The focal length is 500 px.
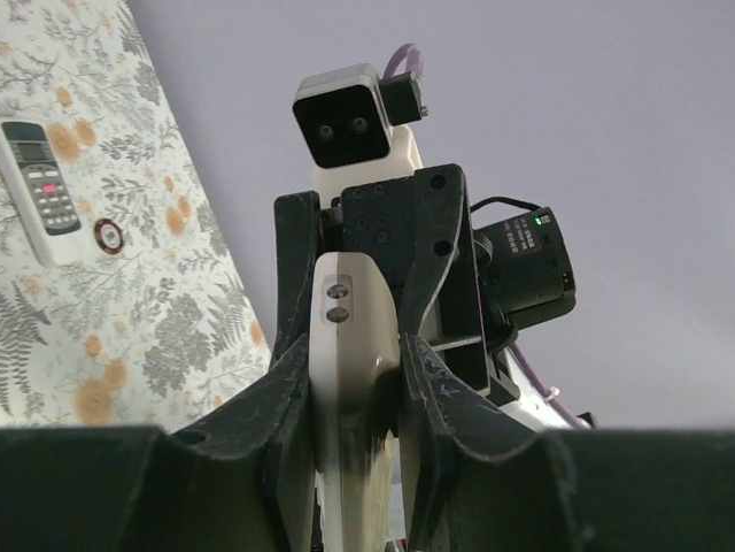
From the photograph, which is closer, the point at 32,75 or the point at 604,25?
the point at 32,75

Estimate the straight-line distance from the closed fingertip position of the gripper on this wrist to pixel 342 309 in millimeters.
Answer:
36

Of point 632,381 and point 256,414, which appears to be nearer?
point 256,414

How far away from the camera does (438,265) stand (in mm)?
196

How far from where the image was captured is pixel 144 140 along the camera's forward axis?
0.643 meters

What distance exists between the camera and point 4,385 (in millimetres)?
386

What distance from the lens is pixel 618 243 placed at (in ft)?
2.430

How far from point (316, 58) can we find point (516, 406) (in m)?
0.560

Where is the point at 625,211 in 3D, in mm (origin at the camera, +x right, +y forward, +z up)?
(382, 723, 96)

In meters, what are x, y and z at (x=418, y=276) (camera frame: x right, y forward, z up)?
(0.020, 0.192, 0.000)

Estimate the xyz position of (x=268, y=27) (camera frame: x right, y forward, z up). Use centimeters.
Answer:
(-13.9, 69.5, 34.9)

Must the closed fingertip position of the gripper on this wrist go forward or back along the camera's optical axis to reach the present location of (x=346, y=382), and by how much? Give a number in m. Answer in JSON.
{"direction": "back", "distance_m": 0.045}

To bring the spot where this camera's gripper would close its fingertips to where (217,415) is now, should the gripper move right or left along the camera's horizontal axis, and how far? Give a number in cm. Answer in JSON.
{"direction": "left", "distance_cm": 2.5}

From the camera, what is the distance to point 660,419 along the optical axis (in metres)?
0.836

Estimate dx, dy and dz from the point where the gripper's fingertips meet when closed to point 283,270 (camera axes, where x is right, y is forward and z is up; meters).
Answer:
(-0.036, 0.067, 0.023)

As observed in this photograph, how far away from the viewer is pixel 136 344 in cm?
53.9

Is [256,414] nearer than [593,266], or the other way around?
[256,414]

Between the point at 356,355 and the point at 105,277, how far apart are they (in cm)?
49.6

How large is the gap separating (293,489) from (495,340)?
10.06 inches

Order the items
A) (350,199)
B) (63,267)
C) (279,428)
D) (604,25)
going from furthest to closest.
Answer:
(604,25)
(63,267)
(350,199)
(279,428)

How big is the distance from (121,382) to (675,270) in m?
0.771

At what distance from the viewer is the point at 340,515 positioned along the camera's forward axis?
11.7 centimetres

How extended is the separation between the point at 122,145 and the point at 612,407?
851 mm

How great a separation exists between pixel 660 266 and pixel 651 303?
62 mm

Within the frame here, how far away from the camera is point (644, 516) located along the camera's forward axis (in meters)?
0.030

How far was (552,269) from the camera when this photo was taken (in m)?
0.280

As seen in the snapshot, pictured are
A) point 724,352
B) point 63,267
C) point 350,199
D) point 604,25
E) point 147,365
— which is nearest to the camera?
point 350,199
